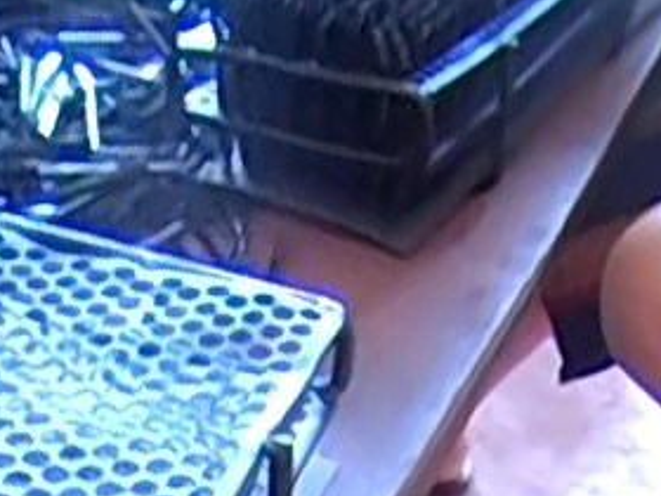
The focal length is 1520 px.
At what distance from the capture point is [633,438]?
152.9 centimetres

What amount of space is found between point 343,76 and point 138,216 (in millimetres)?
124

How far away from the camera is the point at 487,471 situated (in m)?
1.521

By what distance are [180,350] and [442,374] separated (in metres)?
0.194

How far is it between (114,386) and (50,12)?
50.7 cm

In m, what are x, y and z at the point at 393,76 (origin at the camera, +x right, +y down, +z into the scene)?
(0.029, -0.080, 0.715)

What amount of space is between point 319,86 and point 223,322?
24.1cm

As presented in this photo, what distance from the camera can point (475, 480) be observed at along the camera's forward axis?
4.916 ft

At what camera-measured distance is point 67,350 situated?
0.513 meters

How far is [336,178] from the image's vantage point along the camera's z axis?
2.511ft

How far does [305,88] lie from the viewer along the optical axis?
0.748m

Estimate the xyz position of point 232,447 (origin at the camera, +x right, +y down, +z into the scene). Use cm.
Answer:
(-3.0, 6.1, 46.8)

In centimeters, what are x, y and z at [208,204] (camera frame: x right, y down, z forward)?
(-6.2, -2.2, 78.1)

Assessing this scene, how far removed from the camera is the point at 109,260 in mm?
553

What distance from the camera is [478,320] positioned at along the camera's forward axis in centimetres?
73.0

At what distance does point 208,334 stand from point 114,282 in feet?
0.154

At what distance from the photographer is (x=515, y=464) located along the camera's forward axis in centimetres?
158.0
